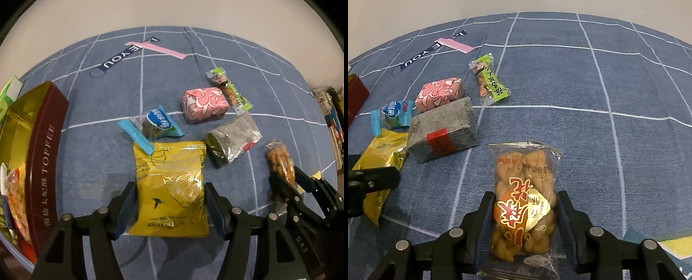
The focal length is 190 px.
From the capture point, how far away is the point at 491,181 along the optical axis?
0.137 meters

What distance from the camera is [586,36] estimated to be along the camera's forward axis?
255 millimetres

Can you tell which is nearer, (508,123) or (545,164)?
(545,164)

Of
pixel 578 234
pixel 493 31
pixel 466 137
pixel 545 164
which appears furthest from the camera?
pixel 493 31

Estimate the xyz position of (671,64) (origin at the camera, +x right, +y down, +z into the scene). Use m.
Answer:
(0.248, -0.130, 0.213)

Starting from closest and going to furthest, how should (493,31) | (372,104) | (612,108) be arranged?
(612,108) → (372,104) → (493,31)

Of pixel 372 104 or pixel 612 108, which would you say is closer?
pixel 612 108

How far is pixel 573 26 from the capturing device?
0.916 feet

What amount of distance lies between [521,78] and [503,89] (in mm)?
32

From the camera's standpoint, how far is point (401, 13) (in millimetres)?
339

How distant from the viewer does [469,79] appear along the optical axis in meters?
0.211

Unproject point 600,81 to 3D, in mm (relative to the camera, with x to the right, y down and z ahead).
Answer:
(91, -67, 189)

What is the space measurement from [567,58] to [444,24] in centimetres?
34.1

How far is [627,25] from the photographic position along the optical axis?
0.290 m

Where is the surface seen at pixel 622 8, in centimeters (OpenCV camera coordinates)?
(21.9, -29.0, 28.4)

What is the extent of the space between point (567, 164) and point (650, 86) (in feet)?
0.518

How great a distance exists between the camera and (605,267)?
0.167ft

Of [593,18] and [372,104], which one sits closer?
[372,104]

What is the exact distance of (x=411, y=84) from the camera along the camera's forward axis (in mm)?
228

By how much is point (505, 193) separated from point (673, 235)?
135 millimetres

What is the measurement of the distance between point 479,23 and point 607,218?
1.308ft

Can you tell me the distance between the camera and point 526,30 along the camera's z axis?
27.8 cm

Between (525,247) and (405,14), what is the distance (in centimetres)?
56.6
